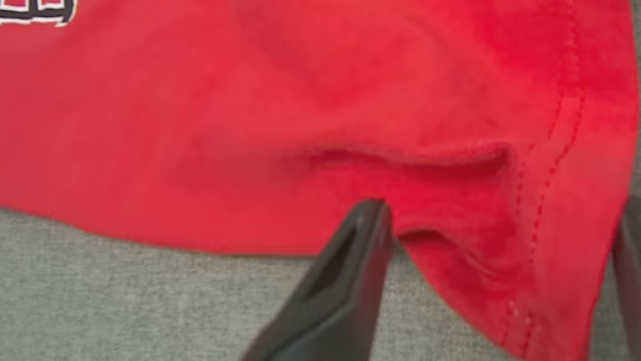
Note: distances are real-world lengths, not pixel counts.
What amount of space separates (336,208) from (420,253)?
0.025 m

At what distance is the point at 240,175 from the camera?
16.6 cm

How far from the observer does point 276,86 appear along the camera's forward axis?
163mm

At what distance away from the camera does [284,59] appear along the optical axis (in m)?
0.162

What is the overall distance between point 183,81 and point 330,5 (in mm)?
57

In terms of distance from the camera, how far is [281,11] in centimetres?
16.2

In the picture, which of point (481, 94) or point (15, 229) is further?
point (15, 229)

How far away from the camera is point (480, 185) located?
12.4cm

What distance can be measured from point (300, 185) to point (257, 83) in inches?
1.26

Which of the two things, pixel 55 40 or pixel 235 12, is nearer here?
pixel 235 12

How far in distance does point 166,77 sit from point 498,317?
12.6 cm

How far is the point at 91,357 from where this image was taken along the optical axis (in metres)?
0.201

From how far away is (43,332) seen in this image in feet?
0.717

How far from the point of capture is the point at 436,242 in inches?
5.11

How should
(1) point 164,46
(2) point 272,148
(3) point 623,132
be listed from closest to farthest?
(3) point 623,132 < (2) point 272,148 < (1) point 164,46

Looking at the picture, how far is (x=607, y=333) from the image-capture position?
10.9cm

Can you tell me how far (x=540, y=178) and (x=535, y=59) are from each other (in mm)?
28

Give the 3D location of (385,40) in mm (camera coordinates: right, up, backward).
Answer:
(16, 33, -143)

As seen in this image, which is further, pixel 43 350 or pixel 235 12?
pixel 43 350

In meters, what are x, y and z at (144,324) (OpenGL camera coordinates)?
(-0.048, -0.041, -0.189)

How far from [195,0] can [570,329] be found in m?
0.150

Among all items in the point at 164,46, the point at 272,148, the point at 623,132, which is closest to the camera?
the point at 623,132

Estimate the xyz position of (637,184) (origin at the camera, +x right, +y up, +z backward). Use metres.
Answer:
(0.062, -0.001, -0.109)
